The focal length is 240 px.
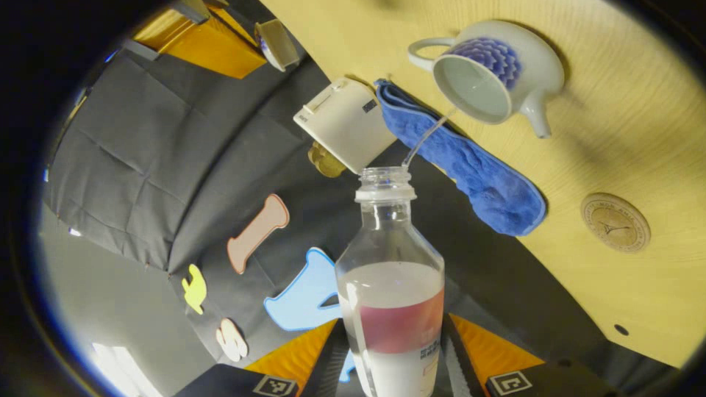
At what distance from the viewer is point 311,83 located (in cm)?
63.4

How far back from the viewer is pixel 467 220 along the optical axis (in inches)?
18.21

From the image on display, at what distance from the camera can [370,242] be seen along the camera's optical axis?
106 mm

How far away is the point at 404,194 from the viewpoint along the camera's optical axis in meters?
0.11

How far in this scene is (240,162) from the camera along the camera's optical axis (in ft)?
2.19

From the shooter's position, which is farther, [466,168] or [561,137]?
[466,168]

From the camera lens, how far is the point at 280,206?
25.58 inches

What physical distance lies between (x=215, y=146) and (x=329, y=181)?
424 mm

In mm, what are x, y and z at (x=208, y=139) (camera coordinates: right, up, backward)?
(-490, 233, -660)

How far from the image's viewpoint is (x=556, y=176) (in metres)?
0.18

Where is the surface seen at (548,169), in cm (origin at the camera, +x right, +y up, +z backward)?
(20.4, 4.2, -18.5)

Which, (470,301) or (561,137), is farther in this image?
(470,301)

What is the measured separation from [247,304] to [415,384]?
0.75 m

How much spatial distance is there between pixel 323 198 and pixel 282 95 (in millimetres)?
390

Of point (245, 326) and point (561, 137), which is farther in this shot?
point (245, 326)

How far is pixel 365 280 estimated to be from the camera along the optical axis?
9.6cm

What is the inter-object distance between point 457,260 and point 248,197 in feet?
2.01
